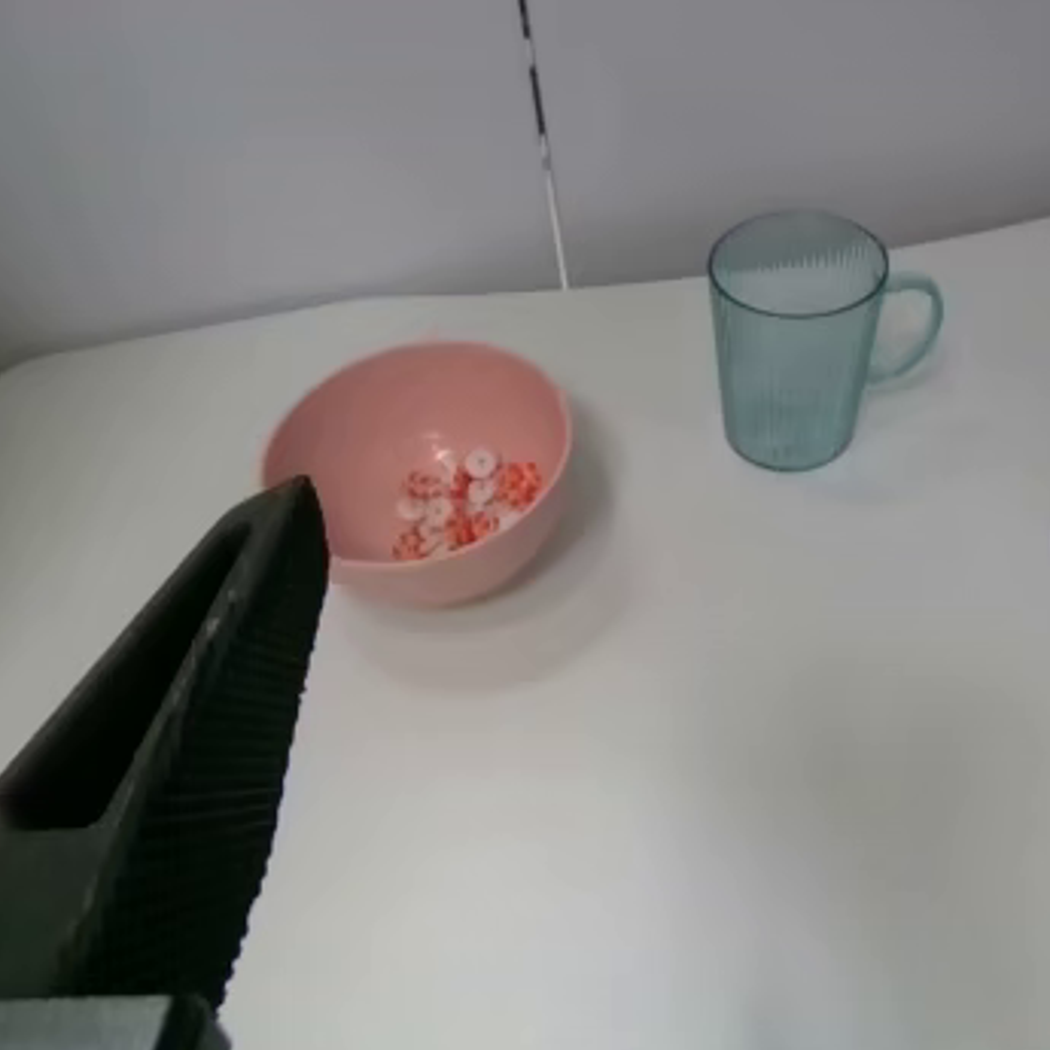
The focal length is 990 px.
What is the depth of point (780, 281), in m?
0.505
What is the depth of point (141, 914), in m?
0.073
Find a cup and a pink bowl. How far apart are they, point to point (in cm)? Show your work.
Cup: at (805, 284), depth ~ 50.6 cm
Pink bowl: at (427, 400), depth ~ 52.0 cm
Gap in the image plane ~ 20.5 cm
Depth gap = 52.0 - 50.6 = 1.4 cm
Distance = sqrt(gap in the image plane**2 + depth gap**2) = sqrt(20.5**2 + 1.4**2) = 20.5 cm
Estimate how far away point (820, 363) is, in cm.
45.8
